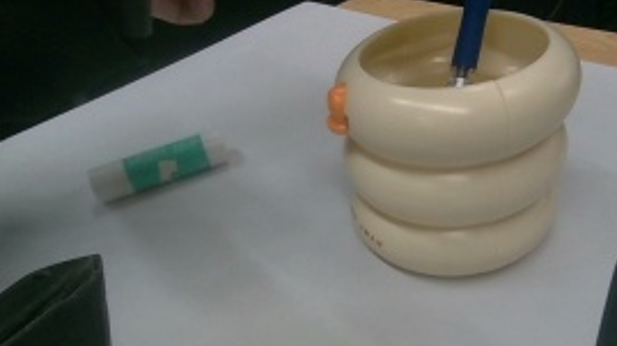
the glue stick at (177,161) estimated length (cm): 9.5
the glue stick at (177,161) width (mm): 25
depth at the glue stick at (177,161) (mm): 349
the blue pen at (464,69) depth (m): 0.231
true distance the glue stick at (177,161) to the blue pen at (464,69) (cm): 20.2
